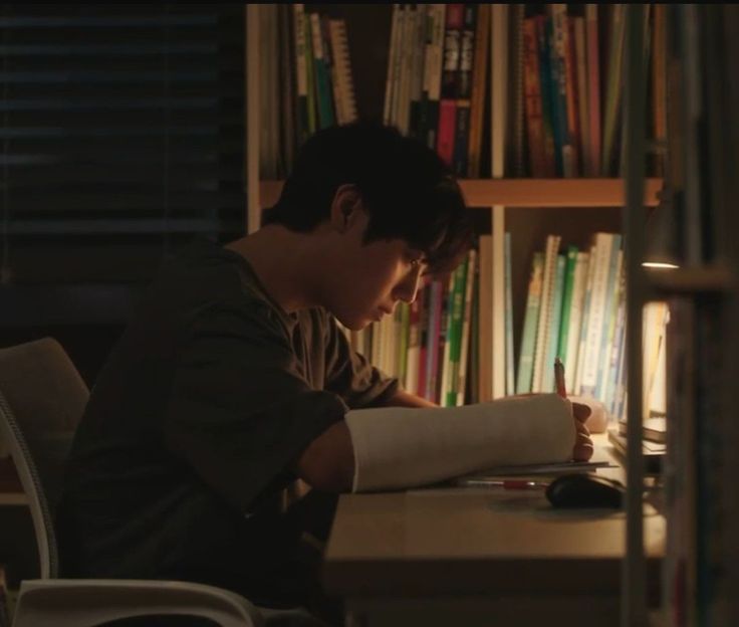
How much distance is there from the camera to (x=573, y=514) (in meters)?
1.24

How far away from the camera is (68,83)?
2.81 meters

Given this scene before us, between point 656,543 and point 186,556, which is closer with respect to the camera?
point 656,543

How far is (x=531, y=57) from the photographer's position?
249 cm

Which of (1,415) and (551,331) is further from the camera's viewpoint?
(551,331)

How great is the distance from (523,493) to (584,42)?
1.35 m

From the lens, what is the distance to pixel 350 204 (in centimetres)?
173

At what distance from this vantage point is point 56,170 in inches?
110

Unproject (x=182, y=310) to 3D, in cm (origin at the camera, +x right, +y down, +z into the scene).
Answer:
(-23, 0, 155)

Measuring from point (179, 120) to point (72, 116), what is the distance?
24 cm

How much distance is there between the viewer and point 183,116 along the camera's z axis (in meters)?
2.80

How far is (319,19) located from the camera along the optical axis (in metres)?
2.50

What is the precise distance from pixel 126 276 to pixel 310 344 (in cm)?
93

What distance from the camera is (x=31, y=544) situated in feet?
9.04

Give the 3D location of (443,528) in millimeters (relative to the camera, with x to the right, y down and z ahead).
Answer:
(68, 198, 1163)

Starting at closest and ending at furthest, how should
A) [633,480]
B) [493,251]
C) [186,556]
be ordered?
[633,480] → [186,556] → [493,251]

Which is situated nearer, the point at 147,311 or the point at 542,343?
the point at 147,311

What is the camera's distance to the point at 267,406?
1373 millimetres

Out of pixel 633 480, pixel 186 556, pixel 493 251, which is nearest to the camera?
pixel 633 480

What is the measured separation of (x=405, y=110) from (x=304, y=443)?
1.27 meters

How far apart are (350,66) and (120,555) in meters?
1.41

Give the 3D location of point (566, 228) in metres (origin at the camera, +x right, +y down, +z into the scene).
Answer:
(0.43, -0.18, 2.72)

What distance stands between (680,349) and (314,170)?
0.93 meters
